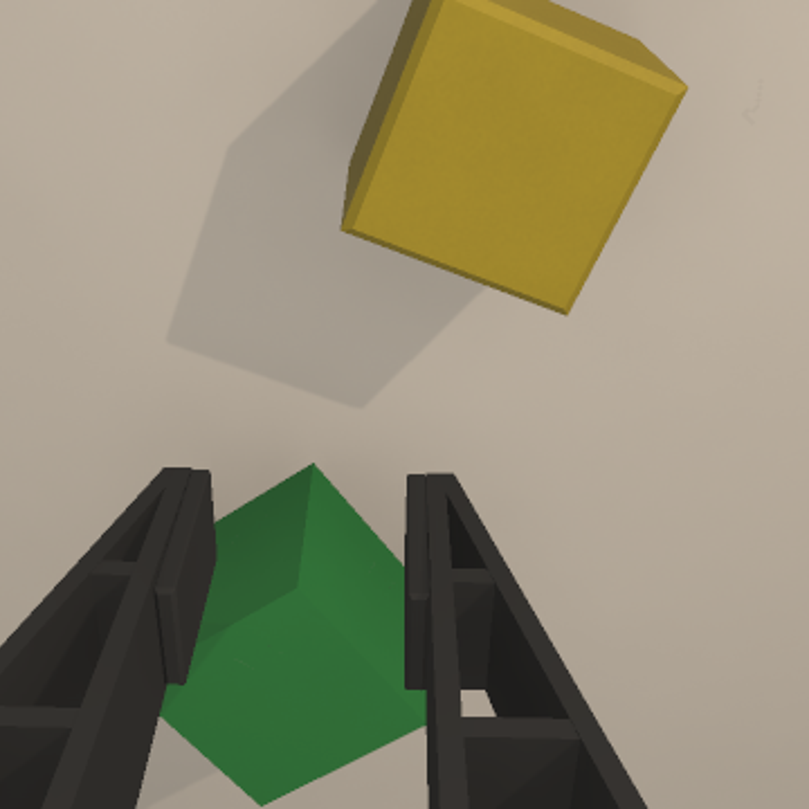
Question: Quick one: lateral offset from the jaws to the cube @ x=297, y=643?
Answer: 0.7 centimetres to the left

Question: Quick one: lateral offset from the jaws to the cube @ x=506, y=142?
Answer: 2.6 centimetres to the right

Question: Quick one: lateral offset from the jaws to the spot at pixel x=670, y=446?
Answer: 6.7 centimetres to the right

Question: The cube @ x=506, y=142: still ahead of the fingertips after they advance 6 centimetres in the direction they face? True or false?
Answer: False

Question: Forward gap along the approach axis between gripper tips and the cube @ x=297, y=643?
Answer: ~3.3 centimetres

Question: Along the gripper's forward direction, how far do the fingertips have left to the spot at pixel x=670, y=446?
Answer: ~7.3 centimetres

